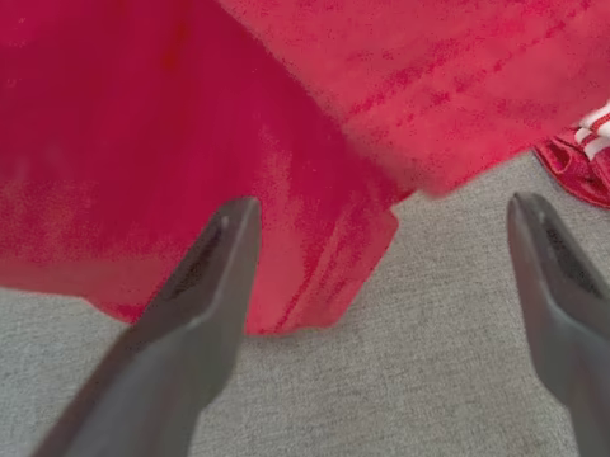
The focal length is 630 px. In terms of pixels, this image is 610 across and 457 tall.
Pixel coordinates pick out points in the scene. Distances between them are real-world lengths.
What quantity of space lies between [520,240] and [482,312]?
0.396ft

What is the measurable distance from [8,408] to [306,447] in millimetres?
108

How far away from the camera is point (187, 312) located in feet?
0.284

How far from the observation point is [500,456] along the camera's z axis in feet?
0.588

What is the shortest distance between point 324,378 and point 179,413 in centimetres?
13.6

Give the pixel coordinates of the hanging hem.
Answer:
[304,112]

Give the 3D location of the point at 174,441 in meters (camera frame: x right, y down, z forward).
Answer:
(-0.015, 0.025, 0.077)

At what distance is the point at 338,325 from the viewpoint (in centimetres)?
22.3

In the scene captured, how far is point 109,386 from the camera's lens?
75 millimetres

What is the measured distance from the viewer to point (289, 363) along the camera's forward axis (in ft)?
0.712

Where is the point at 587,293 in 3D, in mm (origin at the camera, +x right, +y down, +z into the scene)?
(39, 9, 82)

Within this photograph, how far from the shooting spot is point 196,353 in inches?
3.31

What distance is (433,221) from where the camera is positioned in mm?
246

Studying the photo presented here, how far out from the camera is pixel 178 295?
9.1 cm

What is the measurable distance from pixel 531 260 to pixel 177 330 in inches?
2.05
